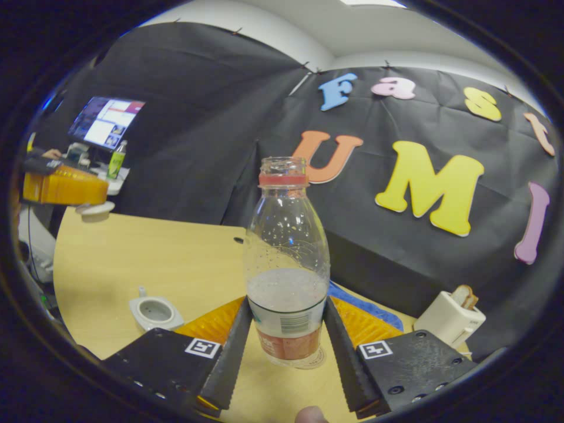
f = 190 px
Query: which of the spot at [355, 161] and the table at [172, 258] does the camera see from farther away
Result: the spot at [355, 161]
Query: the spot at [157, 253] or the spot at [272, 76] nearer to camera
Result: the spot at [157, 253]
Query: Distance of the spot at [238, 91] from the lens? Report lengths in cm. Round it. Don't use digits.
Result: ninety-nine centimetres
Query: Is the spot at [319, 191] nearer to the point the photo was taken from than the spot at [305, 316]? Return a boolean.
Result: false
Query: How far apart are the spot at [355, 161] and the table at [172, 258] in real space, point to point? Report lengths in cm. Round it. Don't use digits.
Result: seventy-seven centimetres
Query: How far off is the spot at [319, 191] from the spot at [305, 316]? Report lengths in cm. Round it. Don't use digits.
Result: seventy-one centimetres
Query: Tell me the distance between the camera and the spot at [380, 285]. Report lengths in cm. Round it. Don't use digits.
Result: fifty-one centimetres
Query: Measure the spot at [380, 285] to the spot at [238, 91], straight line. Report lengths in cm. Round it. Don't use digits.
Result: one hundred forty-two centimetres
